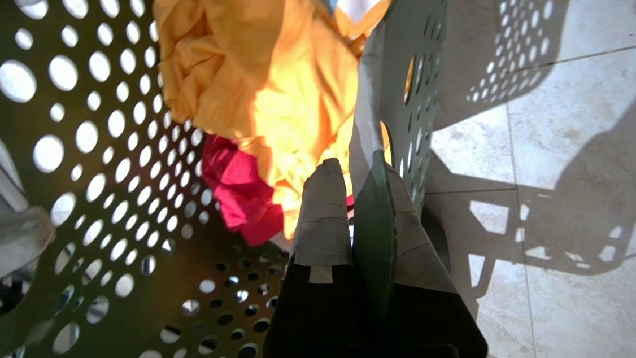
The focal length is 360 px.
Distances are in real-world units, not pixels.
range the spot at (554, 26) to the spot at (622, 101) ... 134mm
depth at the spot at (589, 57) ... 465mm
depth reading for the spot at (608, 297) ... 622mm
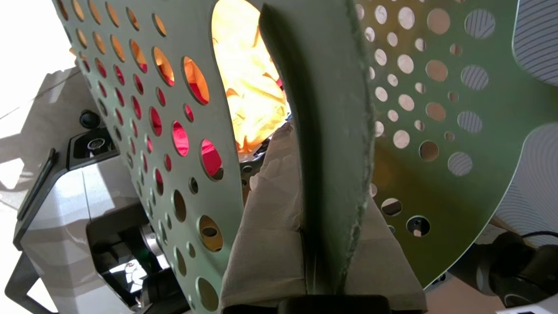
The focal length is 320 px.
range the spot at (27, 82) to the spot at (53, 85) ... 37mm
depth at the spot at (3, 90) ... 518mm
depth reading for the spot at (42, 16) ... 488mm
